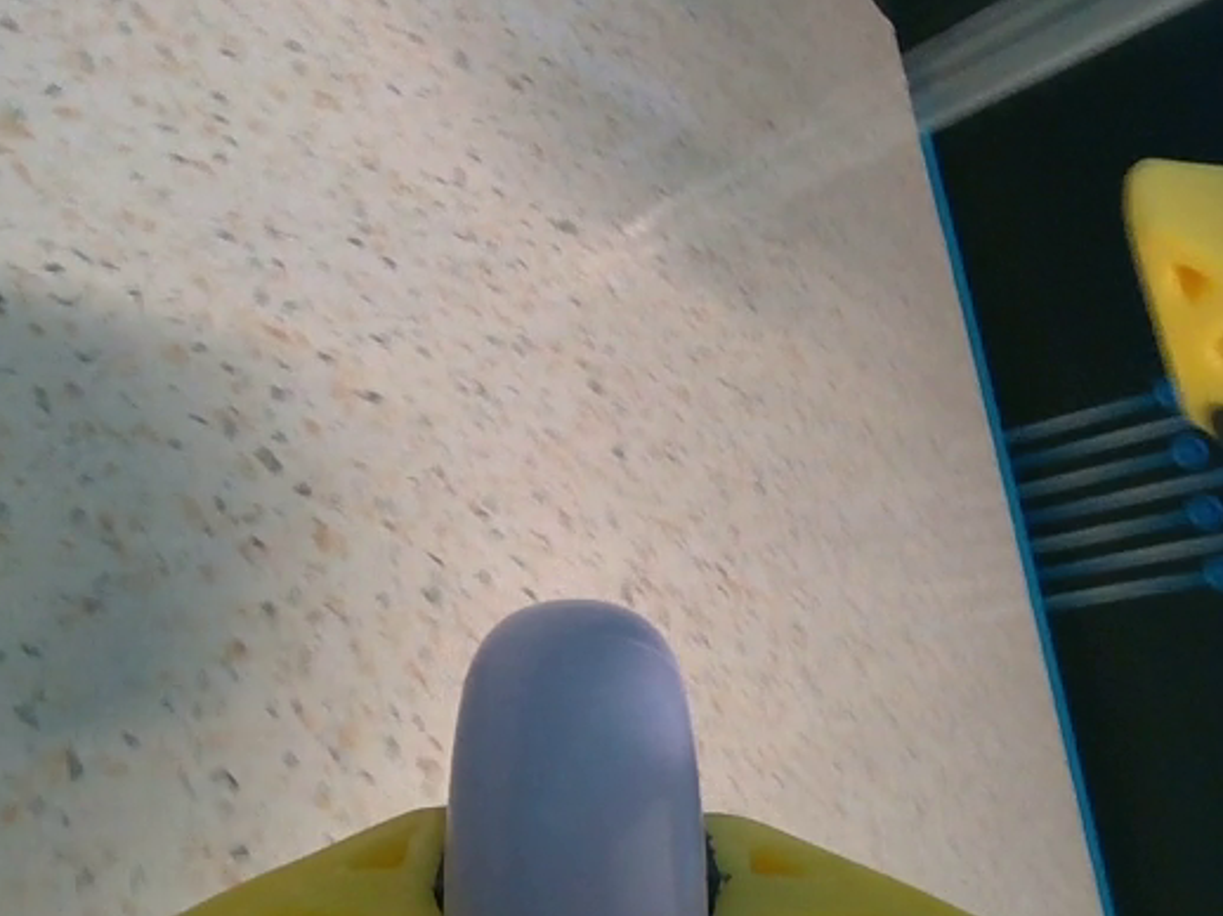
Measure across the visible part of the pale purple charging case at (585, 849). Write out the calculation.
Real size ≈ 2.1 cm
Edges: (445, 849), (707, 849)
Size in pixels = 707 − 445 = 262 px
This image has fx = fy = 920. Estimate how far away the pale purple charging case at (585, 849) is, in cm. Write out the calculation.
Distance = focal length × real size / size in pixels = 920 × 2.1 / 262 = 7.4 cm
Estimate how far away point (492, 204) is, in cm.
21.7
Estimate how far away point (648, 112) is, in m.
0.293
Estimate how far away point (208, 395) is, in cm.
14.8
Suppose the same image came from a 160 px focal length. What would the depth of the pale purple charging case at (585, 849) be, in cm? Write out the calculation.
Distance = focal length × real size / size in pixels = 160 × 2.1 / 262 = 1.3 cm
